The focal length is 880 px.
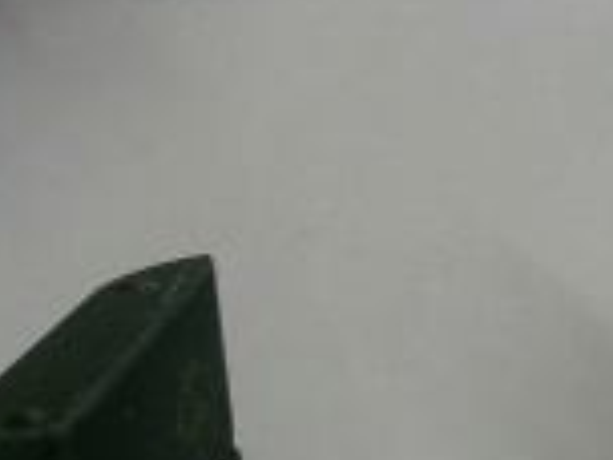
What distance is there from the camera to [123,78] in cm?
26.6

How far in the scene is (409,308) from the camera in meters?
0.176

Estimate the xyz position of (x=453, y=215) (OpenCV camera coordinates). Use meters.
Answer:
(0.031, -0.003, 0.185)

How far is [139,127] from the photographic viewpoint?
0.819ft

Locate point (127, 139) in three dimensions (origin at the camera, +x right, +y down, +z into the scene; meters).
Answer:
(-0.045, -0.023, 0.250)

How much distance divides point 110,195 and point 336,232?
69 millimetres

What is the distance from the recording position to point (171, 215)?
223mm

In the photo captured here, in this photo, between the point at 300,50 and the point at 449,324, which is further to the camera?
the point at 300,50

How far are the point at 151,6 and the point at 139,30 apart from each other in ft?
0.033

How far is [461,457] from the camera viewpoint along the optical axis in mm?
152

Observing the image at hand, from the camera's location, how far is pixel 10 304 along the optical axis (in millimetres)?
229

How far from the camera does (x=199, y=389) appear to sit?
0.323 ft

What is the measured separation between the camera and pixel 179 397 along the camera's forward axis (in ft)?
0.307

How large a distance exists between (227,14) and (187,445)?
0.189m

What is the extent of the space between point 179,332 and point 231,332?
3.90 inches

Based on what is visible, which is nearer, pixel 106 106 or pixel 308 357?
pixel 308 357

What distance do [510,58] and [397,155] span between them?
3.6 centimetres

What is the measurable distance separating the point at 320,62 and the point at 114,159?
6.0 centimetres

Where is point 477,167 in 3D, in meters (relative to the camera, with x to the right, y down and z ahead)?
(0.038, -0.014, 0.190)

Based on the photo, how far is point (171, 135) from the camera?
0.242 metres
